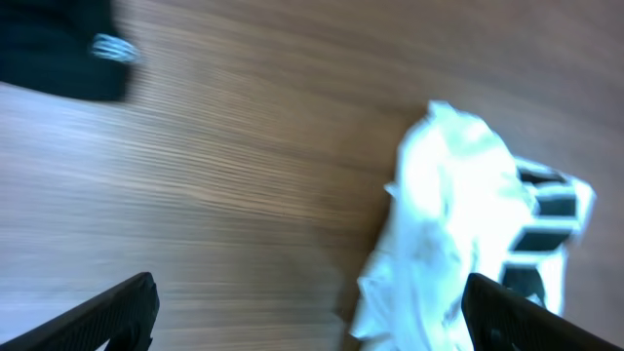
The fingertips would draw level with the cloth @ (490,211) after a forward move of 12.0 centimetres.
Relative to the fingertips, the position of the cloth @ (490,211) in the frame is higher.
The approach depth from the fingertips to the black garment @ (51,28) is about 12.7 centimetres.
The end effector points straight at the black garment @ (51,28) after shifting 14.9 centimetres left and 6.9 centimetres up.
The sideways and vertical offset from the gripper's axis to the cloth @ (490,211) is 12.8 centimetres right and 4.8 centimetres down.
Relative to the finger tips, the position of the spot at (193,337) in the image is lower.
